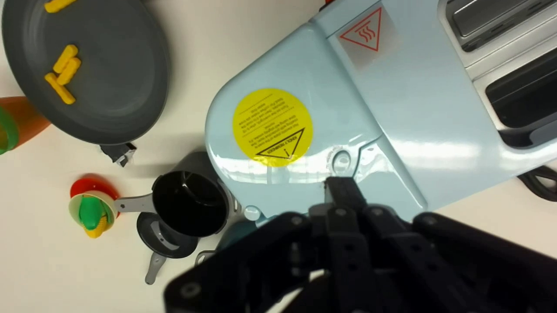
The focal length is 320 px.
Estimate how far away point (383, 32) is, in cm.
21.4
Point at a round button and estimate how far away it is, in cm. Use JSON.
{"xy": [341, 160], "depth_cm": 24.9}
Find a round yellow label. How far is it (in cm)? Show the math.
Position in the image: (271, 123)
Opposite edges: (233, 127), (312, 127)
Size in the image = 312 - 233 = 79 px
Actual size: about 6.3 cm
Depth = focal length * actual size / size in the image = 320 * 6.3 / 79 = 25.5 cm
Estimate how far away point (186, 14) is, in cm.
42.7
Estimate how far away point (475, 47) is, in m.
0.229
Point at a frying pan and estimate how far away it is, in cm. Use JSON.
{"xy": [116, 86], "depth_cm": 48.3}
